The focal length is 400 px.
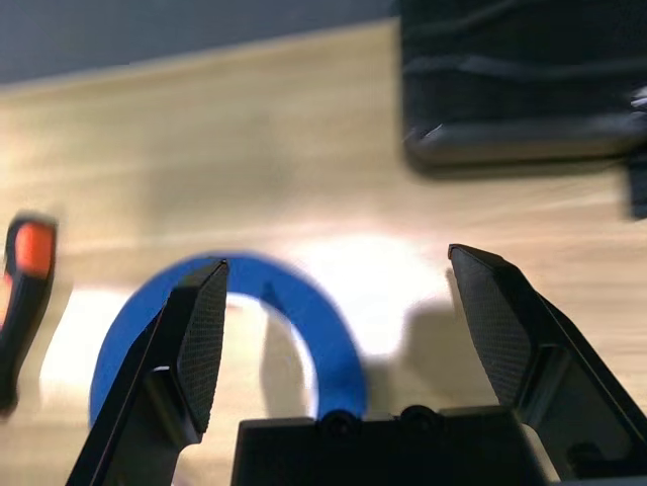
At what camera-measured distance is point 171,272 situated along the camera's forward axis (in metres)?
0.204

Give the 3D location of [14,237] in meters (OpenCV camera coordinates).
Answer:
(-0.161, -0.003, 0.207)

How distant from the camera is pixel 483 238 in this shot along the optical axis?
0.186 metres

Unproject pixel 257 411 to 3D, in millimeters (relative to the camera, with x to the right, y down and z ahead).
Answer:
(-29, 79, 186)

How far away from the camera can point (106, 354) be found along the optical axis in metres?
0.198

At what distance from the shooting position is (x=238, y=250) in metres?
0.203

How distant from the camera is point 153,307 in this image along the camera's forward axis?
0.659 ft

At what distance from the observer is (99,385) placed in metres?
0.195

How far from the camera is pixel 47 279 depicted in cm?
21.1

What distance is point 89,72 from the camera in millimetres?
238

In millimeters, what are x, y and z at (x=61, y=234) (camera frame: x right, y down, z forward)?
(-142, -5, 217)

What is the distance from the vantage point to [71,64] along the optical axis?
238 millimetres
